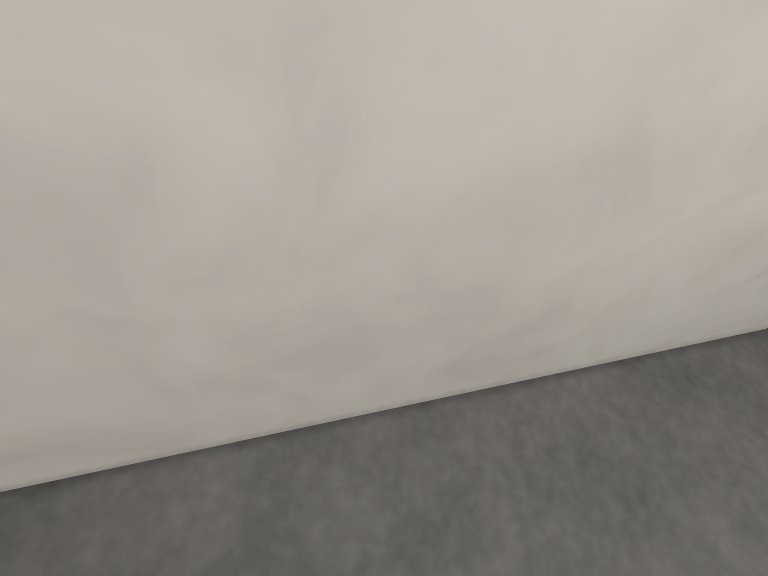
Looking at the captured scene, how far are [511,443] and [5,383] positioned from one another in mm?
1308

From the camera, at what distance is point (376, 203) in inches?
21.59

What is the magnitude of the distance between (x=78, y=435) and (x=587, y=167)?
3.990 ft

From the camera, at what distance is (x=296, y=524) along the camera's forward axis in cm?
107.6

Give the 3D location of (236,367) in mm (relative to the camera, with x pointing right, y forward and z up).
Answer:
(-322, 824, -174)

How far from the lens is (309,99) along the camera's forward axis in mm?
408

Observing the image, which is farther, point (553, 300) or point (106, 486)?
point (106, 486)

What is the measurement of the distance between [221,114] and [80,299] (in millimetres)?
376

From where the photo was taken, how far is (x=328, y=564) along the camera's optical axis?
1.028 metres

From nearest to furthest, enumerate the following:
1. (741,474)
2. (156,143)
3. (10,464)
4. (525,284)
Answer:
(156,143) → (525,284) → (10,464) → (741,474)

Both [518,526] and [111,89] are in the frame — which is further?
[518,526]

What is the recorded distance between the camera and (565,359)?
134.6 cm

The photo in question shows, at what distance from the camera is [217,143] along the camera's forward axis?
0.421 m

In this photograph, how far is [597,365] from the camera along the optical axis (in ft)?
4.911

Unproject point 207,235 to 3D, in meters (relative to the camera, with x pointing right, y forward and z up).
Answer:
(-0.243, 0.520, 0.072)

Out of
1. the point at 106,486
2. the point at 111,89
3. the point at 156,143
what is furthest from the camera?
the point at 106,486

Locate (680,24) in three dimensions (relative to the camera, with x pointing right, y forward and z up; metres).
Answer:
(0.348, 0.443, 0.310)

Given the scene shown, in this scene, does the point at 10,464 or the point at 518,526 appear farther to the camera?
the point at 518,526

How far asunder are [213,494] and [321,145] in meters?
1.092

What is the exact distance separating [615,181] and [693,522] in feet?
3.979

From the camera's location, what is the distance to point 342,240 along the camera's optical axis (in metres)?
0.592

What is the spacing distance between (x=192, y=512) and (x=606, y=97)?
1.345m

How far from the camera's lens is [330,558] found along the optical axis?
1036 millimetres
